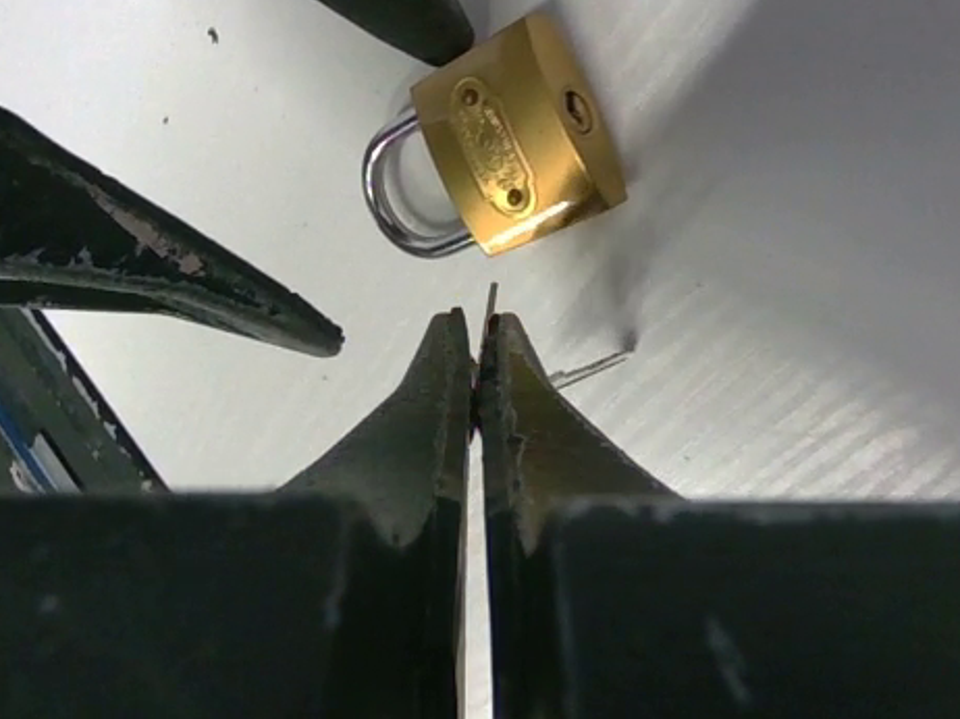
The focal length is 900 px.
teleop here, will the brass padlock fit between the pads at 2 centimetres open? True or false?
false
